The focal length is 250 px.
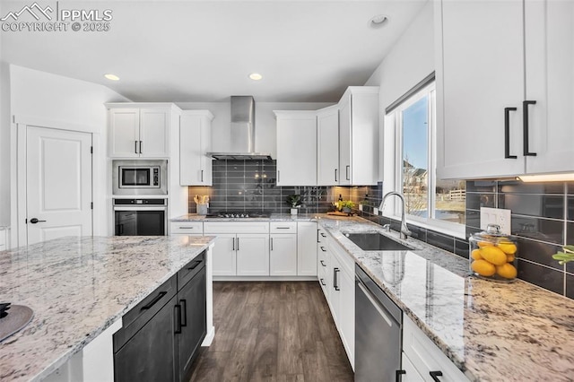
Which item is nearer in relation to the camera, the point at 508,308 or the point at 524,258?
the point at 508,308

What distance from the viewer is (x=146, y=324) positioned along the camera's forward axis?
111cm

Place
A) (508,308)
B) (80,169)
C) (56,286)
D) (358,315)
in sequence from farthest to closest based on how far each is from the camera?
(80,169) → (358,315) → (56,286) → (508,308)

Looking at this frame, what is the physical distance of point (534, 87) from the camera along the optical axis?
0.74 meters

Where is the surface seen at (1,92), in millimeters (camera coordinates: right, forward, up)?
(-3105, 2699, 1068)

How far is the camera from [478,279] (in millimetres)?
1112

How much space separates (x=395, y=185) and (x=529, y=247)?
1.60m

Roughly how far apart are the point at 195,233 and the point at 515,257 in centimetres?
320

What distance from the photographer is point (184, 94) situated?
3.59 meters

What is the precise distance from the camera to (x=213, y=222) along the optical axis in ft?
11.0

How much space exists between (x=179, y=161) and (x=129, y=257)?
7.68 feet

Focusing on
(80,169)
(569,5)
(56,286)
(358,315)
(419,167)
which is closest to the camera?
(569,5)

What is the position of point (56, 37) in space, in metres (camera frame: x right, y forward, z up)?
(-2.05, 2.21, 1.37)

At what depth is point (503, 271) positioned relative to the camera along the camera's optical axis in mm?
1072

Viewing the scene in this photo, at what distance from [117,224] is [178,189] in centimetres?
89

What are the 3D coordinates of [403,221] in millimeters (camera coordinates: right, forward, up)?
(923, 1973, -246)

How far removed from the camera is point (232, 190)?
395 cm

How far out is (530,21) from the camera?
29.8 inches

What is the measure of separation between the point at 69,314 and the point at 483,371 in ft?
3.86

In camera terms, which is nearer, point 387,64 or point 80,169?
point 387,64

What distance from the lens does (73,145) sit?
3.07 m

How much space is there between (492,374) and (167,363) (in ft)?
4.57
